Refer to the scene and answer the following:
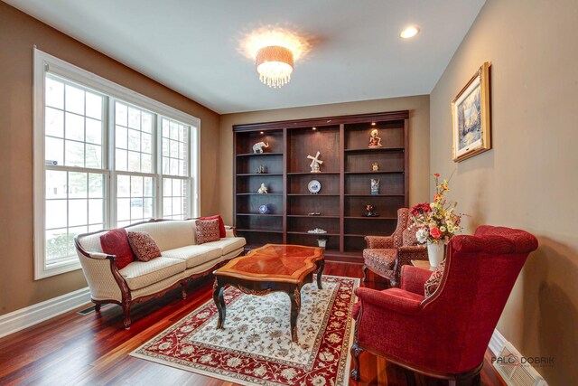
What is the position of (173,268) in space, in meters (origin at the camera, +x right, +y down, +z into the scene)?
(-1.31, 0.87, 2.93)

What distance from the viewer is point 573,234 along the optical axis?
4.28ft

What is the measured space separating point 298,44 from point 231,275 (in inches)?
101

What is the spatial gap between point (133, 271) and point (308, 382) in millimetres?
1990

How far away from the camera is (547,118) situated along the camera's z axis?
1.47 m

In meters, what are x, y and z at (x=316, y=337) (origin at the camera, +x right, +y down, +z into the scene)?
(0.24, 1.24, 2.21)

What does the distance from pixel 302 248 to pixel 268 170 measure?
95.1 inches

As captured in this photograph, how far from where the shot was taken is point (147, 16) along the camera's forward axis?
246 cm

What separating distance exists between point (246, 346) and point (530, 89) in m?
2.71

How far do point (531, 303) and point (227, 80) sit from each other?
411cm

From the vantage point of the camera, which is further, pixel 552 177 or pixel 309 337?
pixel 309 337

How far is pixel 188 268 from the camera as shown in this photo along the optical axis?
126 inches

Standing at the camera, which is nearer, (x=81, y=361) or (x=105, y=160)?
(x=81, y=361)

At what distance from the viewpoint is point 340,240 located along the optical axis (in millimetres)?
4715

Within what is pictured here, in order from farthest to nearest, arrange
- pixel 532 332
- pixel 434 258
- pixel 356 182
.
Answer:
pixel 356 182 > pixel 434 258 > pixel 532 332

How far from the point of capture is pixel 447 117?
11.0ft

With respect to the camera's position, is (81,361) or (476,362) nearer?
(476,362)

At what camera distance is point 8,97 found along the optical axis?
2355 millimetres

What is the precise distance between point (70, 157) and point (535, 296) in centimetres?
438

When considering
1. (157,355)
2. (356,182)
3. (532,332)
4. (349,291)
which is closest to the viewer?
(532,332)

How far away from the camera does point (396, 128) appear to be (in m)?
4.69

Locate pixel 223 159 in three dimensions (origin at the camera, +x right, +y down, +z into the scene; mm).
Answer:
(-1417, -723, 5555)

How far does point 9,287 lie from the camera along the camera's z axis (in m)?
2.35
